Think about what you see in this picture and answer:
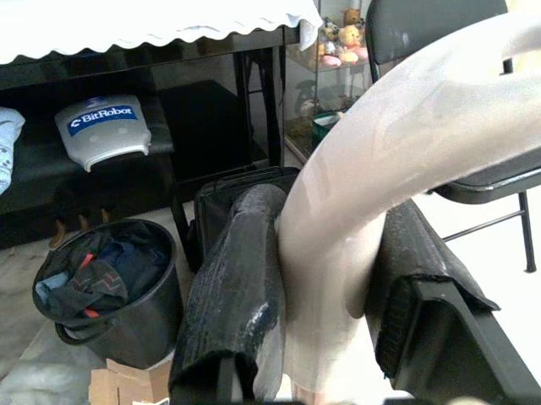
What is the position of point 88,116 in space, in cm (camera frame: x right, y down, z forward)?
(-39.8, -17.6, 73.5)

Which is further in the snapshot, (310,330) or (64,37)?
(64,37)

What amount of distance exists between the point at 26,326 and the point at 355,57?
4.341 ft

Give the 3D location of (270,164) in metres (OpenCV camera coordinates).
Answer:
(-0.001, -0.106, 1.110)

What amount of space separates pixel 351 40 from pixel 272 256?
1370mm

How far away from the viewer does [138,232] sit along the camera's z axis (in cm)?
79.7

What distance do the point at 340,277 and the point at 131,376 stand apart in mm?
835

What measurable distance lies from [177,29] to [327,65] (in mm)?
662

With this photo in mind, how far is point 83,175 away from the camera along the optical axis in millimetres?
719

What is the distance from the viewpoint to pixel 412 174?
0.064m

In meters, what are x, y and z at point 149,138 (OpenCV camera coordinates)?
(-0.267, -0.128, 0.740)

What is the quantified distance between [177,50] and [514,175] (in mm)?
728

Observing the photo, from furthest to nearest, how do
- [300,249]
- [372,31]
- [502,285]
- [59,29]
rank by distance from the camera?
[502,285] > [372,31] > [59,29] > [300,249]

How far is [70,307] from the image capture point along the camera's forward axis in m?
0.652

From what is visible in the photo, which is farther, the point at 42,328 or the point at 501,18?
the point at 42,328

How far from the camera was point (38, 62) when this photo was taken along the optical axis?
0.626 metres

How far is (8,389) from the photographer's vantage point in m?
0.791

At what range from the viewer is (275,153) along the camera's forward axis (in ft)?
3.501

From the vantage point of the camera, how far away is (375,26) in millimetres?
753

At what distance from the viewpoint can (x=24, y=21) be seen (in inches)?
23.11

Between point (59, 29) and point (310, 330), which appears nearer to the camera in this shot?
point (310, 330)

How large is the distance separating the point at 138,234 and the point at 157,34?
0.437 meters

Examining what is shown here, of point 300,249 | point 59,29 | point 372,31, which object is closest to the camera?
point 300,249
